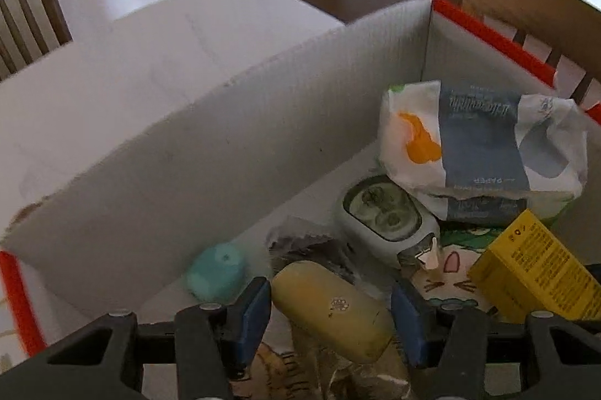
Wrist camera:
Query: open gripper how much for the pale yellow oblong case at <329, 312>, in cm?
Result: around 2.6 cm
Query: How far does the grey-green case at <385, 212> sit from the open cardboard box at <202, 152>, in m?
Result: around 0.102 m
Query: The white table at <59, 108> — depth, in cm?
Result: around 33.6 cm
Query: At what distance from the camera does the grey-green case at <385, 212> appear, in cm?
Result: around 22.5 cm
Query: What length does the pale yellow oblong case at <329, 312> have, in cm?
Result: around 5.1 cm
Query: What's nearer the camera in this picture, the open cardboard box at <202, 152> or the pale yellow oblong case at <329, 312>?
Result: the pale yellow oblong case
